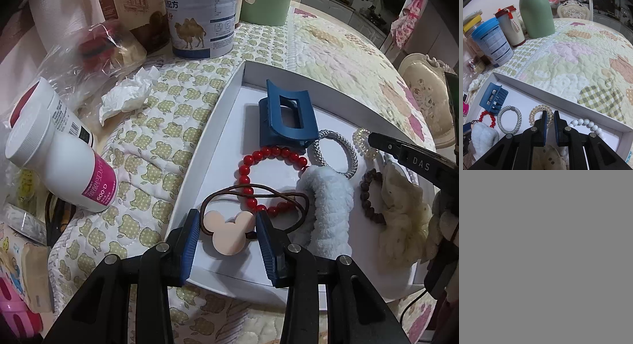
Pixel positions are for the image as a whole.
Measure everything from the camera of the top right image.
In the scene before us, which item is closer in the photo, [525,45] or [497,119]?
[497,119]

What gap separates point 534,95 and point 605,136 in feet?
0.495

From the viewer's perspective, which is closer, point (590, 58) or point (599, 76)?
point (599, 76)

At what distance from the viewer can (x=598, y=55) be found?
0.191 m

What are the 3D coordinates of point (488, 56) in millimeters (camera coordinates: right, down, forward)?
(-200, -103, 207)

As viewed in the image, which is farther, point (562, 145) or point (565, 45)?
point (565, 45)

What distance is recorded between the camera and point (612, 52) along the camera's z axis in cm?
19.3

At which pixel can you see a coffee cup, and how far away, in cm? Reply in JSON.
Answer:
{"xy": [511, 28], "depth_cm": 22.4}

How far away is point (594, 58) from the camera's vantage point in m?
0.186

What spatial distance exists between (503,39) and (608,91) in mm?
326

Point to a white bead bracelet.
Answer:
(586, 122)

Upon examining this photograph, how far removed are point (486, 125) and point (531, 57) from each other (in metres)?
0.216

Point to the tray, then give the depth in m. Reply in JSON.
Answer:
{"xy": [560, 99], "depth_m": 0.112}

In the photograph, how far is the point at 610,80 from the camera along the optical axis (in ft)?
0.470

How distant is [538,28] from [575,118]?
339mm

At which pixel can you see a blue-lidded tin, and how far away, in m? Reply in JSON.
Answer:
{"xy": [492, 44], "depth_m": 0.182}

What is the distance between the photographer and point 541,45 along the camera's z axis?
0.860 ft

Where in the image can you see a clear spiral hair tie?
(535,113)

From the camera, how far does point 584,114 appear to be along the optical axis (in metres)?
0.105

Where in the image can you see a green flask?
[537,17]

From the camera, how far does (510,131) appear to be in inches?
4.58

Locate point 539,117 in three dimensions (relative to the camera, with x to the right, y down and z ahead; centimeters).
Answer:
(-1.4, 5.5, 13.0)

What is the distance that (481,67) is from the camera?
24.6 centimetres
